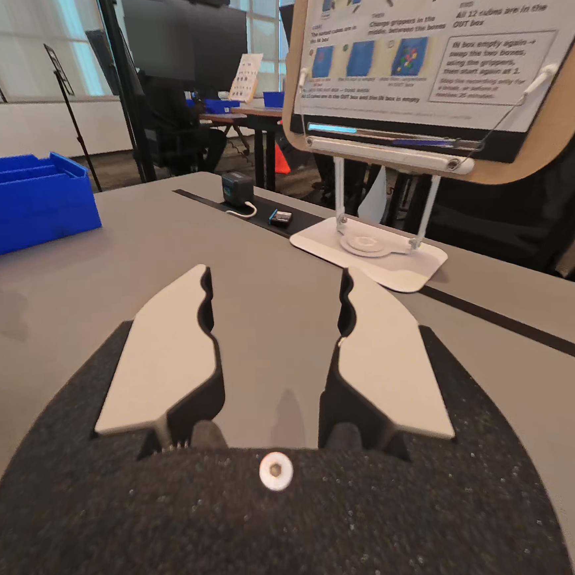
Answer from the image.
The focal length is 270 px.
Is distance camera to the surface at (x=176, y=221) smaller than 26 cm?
no
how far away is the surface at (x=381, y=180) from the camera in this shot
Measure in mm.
about 1596 mm
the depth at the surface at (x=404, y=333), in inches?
about 3.5 in
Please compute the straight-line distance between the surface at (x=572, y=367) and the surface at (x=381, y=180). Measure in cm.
about 152.5 cm
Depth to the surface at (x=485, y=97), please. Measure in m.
about 0.265 m
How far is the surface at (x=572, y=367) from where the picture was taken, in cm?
about 27.5 cm
